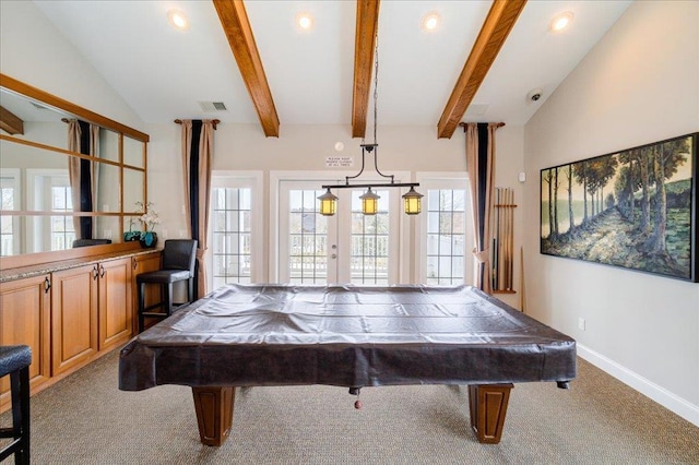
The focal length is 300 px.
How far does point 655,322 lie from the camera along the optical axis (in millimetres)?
2402

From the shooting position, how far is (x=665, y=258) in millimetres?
2311

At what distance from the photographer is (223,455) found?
1.78 m

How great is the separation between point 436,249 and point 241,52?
10.6ft

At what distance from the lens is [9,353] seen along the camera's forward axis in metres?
1.48

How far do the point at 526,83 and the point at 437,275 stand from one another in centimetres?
256

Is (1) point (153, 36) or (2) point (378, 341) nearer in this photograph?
(2) point (378, 341)

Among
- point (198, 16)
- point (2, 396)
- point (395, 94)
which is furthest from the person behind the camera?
point (395, 94)

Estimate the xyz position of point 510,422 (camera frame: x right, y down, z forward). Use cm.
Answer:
(113, 133, 208)

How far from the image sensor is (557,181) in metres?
3.44

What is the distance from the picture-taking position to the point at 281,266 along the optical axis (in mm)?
4199

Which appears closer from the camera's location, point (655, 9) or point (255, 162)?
point (655, 9)

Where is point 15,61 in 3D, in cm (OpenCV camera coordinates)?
(-293, -150, 262)

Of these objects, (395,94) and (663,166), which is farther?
(395,94)

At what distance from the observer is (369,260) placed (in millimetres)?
4176

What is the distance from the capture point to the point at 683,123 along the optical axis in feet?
7.26

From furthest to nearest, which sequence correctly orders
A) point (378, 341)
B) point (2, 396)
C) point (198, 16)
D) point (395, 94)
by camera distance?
point (395, 94) → point (198, 16) → point (2, 396) → point (378, 341)

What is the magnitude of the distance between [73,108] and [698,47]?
535 cm

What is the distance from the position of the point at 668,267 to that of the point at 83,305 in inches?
196

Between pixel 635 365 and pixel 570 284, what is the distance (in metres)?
0.93

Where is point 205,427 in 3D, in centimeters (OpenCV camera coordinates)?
(-87, 118, 181)

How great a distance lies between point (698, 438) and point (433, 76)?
12.0 feet

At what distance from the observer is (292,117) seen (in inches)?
155
